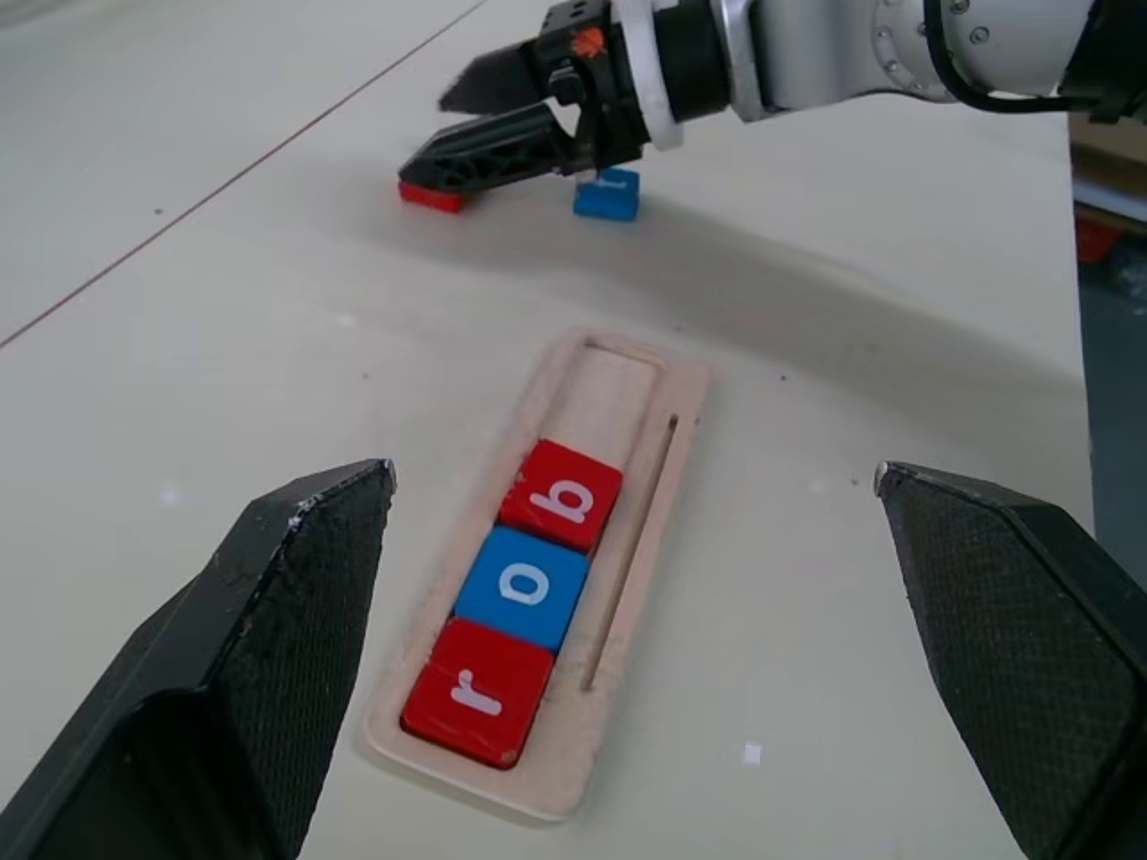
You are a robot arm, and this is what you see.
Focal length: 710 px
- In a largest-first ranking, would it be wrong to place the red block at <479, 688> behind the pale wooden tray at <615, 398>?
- No
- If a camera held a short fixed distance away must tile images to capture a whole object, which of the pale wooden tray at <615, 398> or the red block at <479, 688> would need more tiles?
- The pale wooden tray
